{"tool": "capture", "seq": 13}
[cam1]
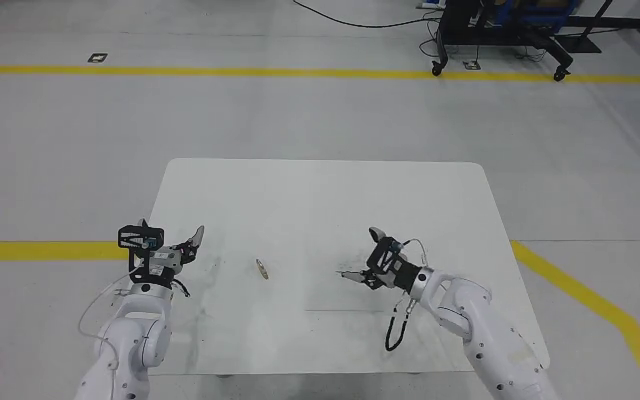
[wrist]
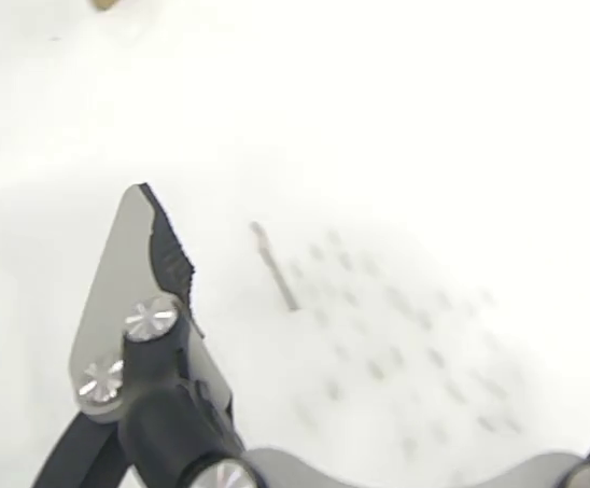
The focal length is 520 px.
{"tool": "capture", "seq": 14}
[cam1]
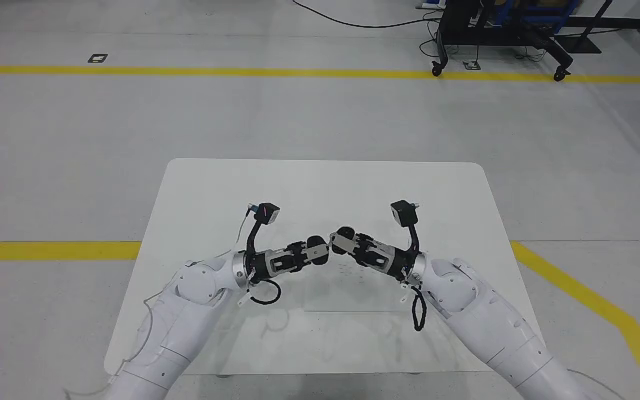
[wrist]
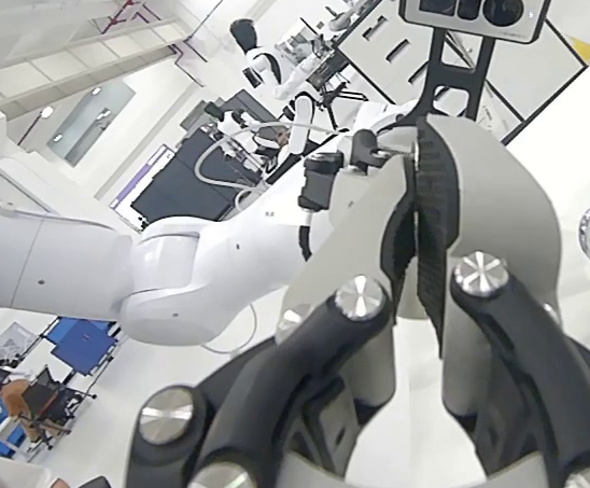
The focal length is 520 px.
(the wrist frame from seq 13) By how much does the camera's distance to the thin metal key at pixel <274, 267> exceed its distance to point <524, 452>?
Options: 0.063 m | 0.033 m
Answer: 0.033 m
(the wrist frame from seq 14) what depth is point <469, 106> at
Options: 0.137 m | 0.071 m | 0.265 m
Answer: 0.265 m
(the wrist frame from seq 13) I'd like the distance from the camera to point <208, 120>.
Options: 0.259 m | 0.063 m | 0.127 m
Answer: 0.259 m
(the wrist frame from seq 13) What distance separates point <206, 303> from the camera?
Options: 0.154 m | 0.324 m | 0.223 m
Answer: 0.223 m
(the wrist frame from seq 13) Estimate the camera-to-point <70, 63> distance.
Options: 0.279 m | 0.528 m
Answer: 0.279 m
